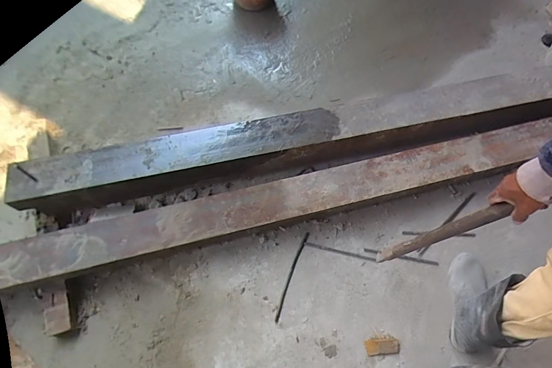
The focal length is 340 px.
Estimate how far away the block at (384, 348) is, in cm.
91.1
